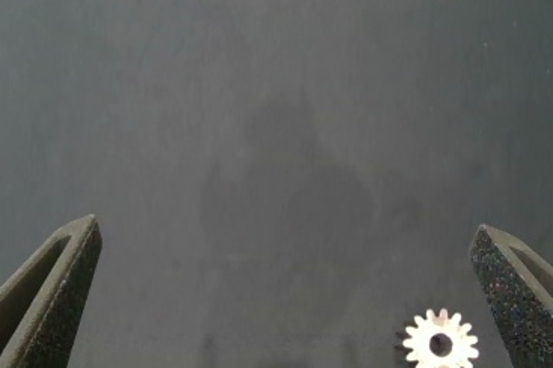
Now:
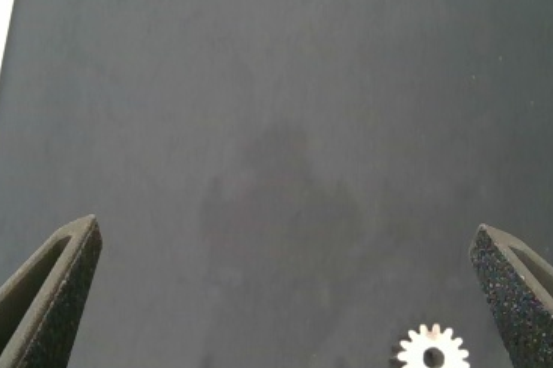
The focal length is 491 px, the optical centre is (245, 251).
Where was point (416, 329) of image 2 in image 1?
[423, 314]
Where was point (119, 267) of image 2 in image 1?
[113, 252]
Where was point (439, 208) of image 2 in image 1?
[448, 186]
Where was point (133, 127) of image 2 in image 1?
[124, 103]
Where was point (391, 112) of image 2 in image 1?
[397, 83]
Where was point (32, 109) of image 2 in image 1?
[18, 85]
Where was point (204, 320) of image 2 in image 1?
[201, 306]
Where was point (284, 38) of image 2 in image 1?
[283, 5]
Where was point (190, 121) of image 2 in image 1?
[184, 96]
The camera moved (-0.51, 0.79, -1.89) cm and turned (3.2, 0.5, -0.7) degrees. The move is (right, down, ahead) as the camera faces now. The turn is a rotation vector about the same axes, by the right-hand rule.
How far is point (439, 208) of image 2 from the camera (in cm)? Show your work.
Match in image 1: (448, 186)
Lens distortion: small
Without the rotation = (448, 186) rotated by (-3.2, -0.5, 0.7) degrees = (442, 216)
Shift in y = 216 - 208 = 8 px, too small to triangulate
Depth by eye ≈ 41.9 cm
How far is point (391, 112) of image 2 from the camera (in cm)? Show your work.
Match in image 1: (397, 83)
Lens distortion: small
Without the rotation = (397, 83) rotated by (-3.2, -0.5, 0.7) degrees = (392, 115)
Shift in y = 115 - 112 = 3 px, too small to triangulate
Depth by eye ≈ 44.6 cm
